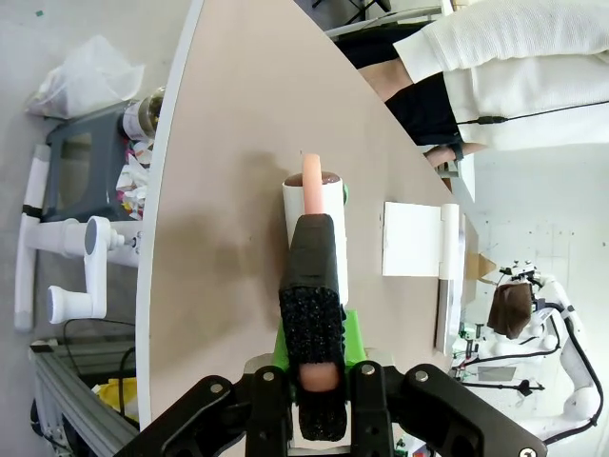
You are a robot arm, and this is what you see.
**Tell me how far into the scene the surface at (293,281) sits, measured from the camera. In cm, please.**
Approx. 10.8 cm.

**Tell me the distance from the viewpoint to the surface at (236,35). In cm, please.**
Approx. 21.3 cm.

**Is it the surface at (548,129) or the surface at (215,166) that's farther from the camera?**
The surface at (548,129).

